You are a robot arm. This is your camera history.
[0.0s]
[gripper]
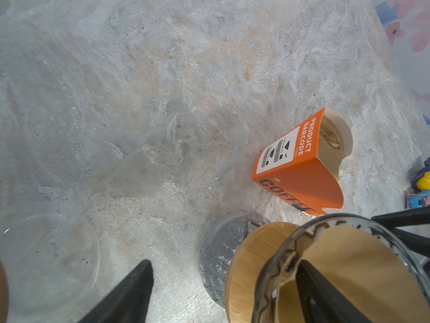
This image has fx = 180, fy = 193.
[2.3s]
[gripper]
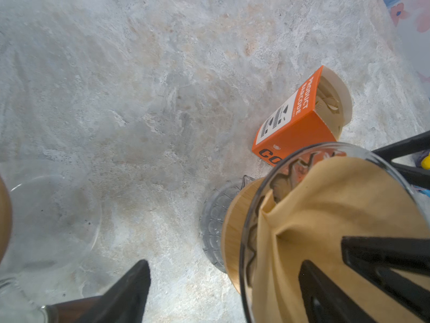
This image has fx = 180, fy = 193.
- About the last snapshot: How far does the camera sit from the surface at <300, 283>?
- Maybe 0.089 m.
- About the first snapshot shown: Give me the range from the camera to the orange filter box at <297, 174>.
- Around 0.187 m.
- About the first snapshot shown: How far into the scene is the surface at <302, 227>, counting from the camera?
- Around 0.094 m.
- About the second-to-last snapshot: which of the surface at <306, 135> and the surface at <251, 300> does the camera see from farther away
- Farther: the surface at <306, 135>
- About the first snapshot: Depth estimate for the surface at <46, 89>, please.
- Around 0.225 m.
